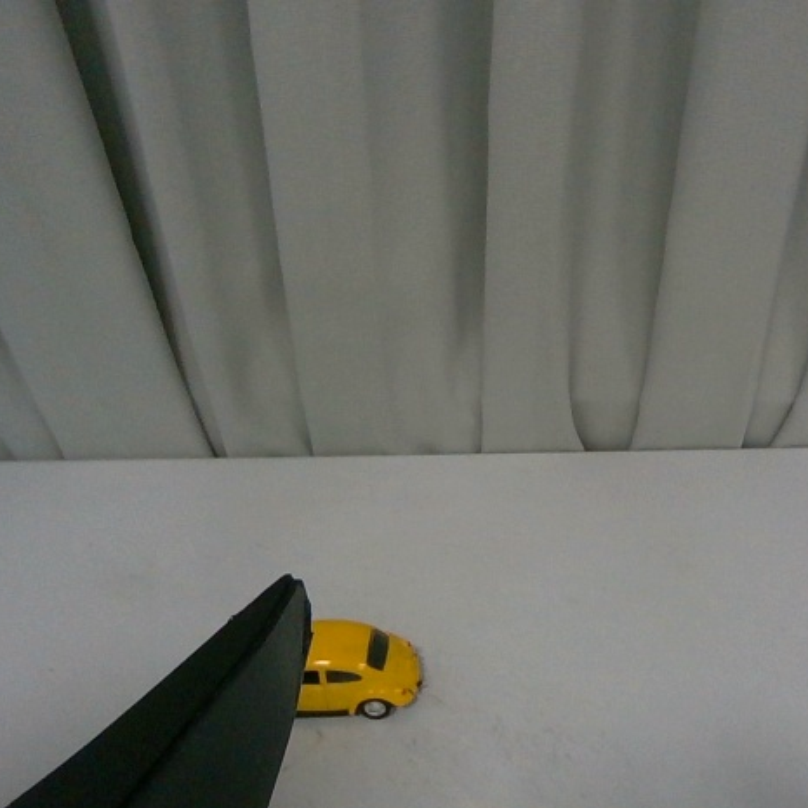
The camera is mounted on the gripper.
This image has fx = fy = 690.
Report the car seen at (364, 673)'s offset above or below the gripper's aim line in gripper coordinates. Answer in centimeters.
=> down: 22.1
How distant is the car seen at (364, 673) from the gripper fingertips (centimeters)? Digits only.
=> 29.0
